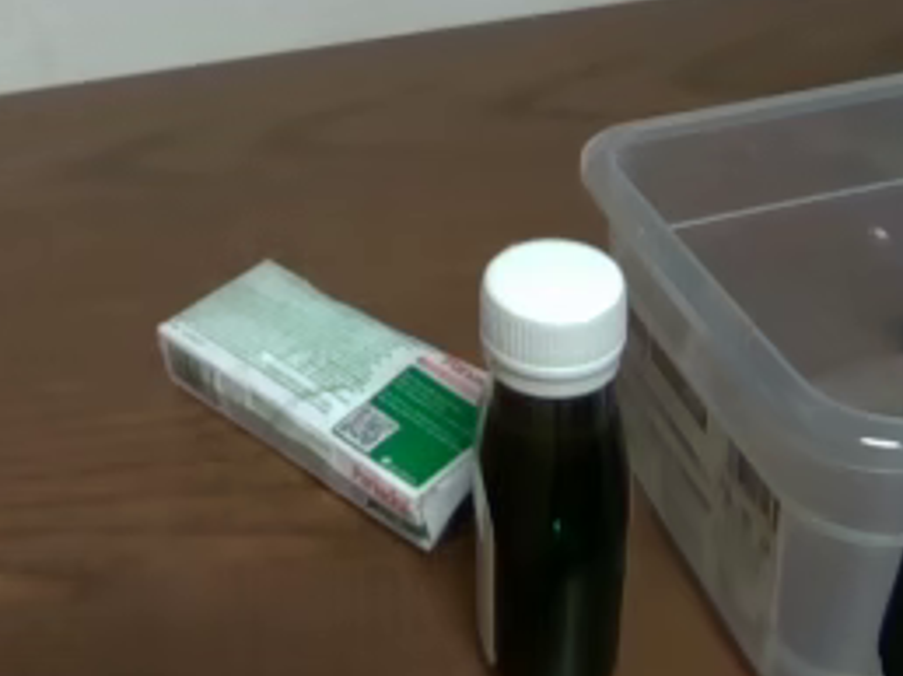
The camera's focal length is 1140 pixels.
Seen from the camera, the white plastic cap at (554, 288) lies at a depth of 22.9 centimeters.
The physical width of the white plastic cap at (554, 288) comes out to 2.9 centimeters.
